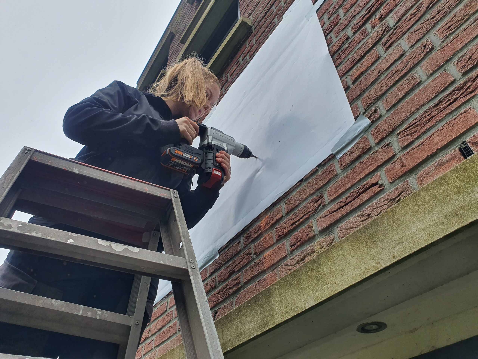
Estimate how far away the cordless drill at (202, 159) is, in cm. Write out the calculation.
Edge pixels: (160, 162), (256, 157)
Real size: about 31.4 cm
Size in pixels = sqrt((256 - 160)^2 + (162 - 157)^2) = 96 px
Focal length: about 360 px
Distance = focal length * real size / size in pixels = 360 * 31.4 / 96 = 117.8 cm
